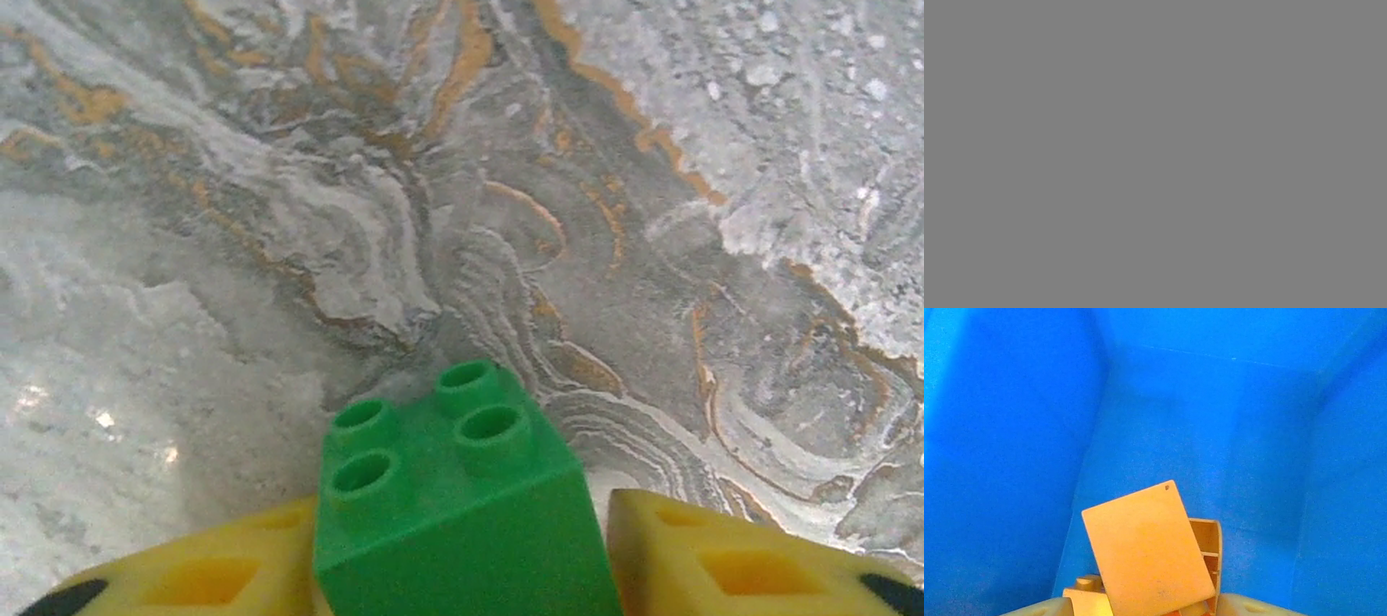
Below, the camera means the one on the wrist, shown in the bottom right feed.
Input: Check whether the tilted orange lego at pixel [1145, 550] sits less than 4.1 centimetres away from the jaw tips. (yes/no)
Output: Yes
